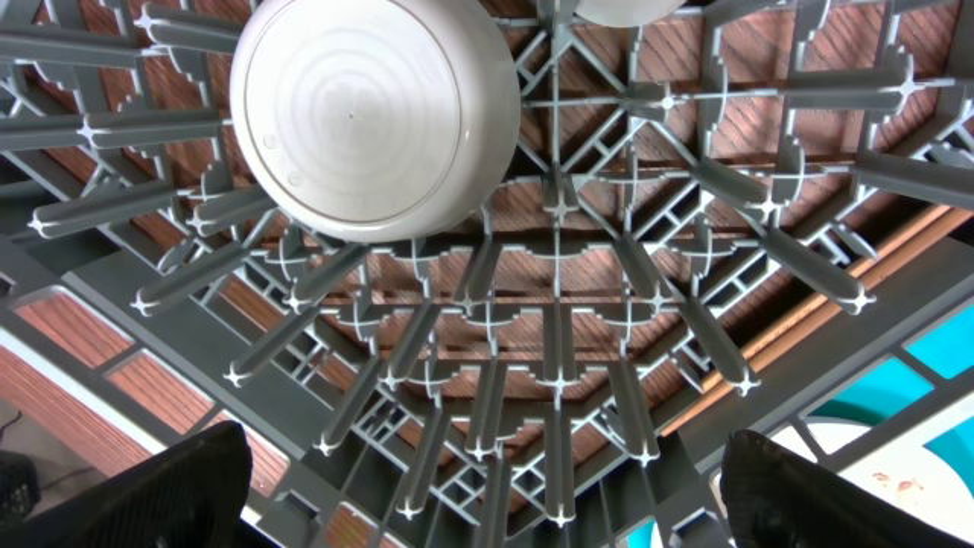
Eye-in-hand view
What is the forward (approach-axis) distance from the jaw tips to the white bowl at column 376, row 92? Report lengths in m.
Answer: 0.113 metres
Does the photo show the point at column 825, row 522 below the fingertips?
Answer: Yes
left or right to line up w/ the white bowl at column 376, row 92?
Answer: Left
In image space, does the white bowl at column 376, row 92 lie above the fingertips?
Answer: Yes
